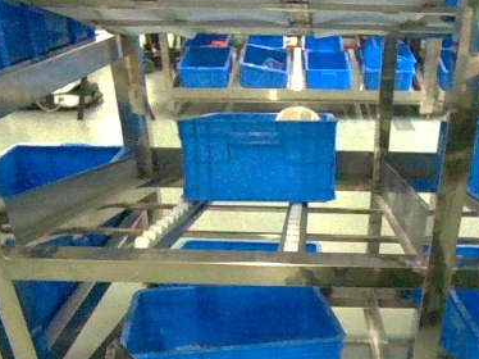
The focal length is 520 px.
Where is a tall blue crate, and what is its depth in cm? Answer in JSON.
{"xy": [241, 157], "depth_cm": 100.8}
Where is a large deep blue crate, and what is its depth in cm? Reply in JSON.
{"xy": [223, 354], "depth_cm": 96.8}
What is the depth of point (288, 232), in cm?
89.3
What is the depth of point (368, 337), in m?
1.50
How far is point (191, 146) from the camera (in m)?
1.00
